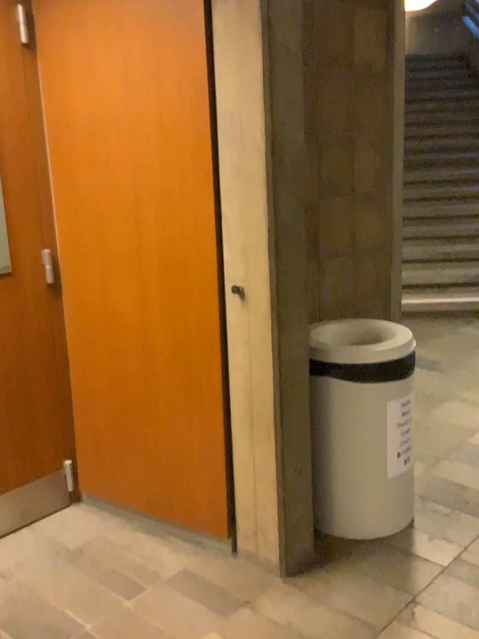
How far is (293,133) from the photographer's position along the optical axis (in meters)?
2.18

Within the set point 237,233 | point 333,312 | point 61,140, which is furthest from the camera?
point 333,312

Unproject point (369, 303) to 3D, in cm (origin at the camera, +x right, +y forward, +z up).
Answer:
(60, 324, 8)

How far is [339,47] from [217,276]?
116cm

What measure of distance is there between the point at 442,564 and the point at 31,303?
5.83 feet

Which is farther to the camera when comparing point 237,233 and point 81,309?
point 81,309

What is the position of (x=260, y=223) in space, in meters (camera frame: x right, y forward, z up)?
(0.06, 2.18, 0.30)

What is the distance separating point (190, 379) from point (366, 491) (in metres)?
0.77

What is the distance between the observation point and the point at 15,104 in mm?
2545

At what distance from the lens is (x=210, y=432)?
251 cm

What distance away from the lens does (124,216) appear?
99.4 inches

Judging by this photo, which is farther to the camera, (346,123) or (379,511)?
(346,123)

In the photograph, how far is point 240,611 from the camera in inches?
90.1

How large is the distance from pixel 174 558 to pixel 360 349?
100 centimetres

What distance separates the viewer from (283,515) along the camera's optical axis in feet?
8.04

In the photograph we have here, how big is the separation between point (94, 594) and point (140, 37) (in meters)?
1.85

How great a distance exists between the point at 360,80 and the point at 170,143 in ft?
3.42

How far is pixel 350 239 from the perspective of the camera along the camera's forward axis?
309cm

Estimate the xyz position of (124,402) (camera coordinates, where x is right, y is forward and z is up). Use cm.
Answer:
(-44, 272, -32)

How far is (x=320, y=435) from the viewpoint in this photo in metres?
2.54

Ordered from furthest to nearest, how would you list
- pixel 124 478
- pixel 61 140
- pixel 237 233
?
pixel 124 478, pixel 61 140, pixel 237 233

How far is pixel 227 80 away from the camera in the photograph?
7.19 feet
